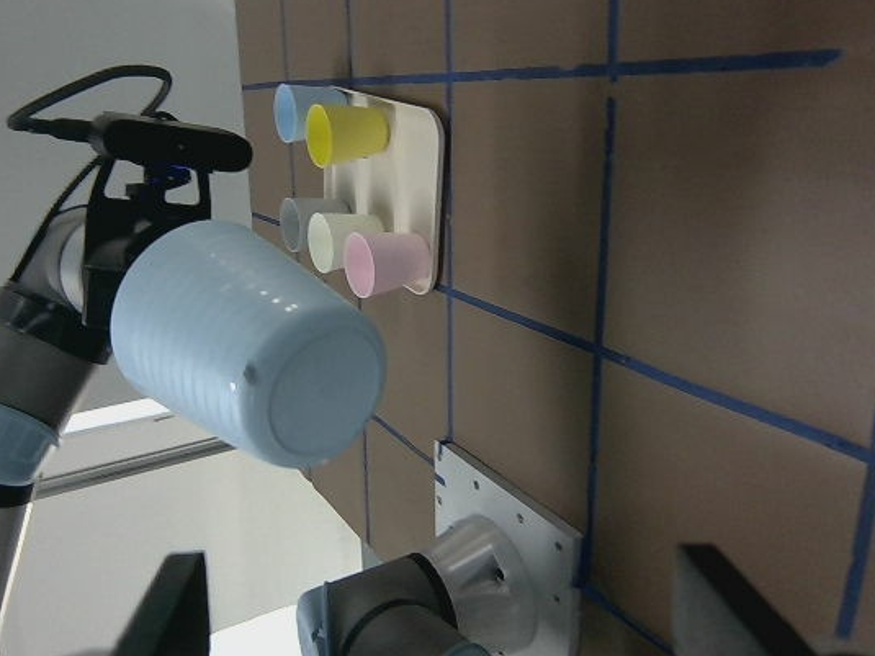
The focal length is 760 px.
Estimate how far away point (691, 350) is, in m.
0.581
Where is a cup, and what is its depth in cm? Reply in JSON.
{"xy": [381, 262], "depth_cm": 86.2}
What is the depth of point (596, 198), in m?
0.644
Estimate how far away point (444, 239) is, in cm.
87.2
